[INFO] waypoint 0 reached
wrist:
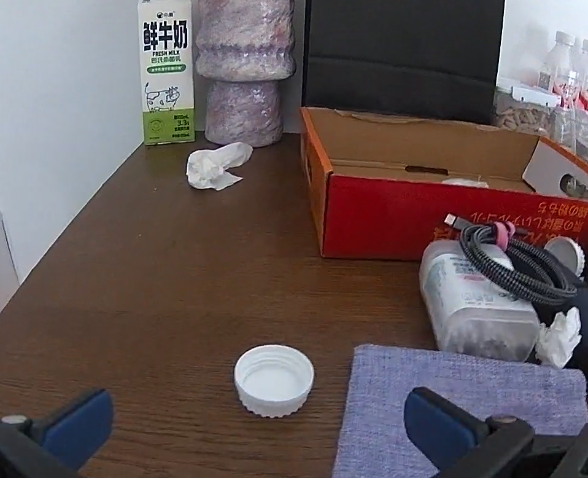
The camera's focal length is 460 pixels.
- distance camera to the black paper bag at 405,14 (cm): 52.8
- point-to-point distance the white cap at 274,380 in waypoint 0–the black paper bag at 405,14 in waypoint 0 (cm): 49.5
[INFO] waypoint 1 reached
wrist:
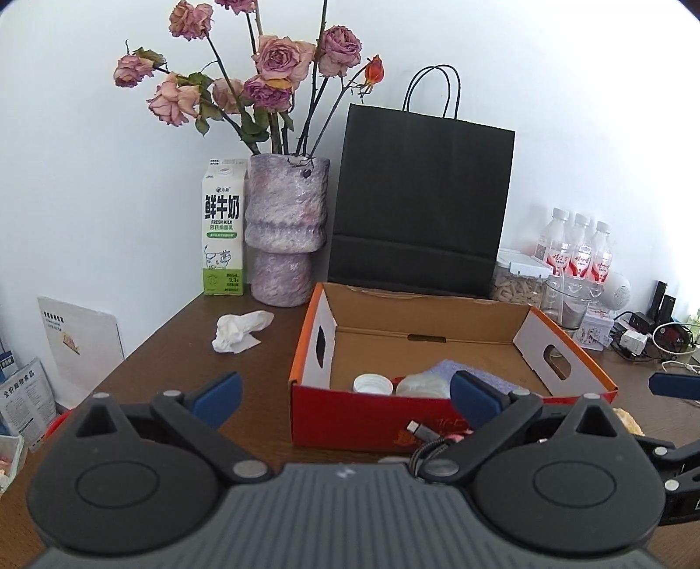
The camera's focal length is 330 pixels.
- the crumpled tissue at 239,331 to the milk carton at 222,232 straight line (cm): 19.4
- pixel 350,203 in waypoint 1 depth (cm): 46.4
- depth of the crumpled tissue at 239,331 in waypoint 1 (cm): 40.4
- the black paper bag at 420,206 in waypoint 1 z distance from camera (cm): 45.8
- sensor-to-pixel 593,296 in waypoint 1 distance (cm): 53.1
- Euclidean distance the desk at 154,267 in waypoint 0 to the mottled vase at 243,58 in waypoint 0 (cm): 32.0
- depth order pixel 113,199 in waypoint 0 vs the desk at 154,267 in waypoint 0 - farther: pixel 113,199 in waypoint 0
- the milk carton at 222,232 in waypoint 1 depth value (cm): 50.8
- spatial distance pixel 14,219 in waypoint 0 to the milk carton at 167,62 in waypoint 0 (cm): 47.8
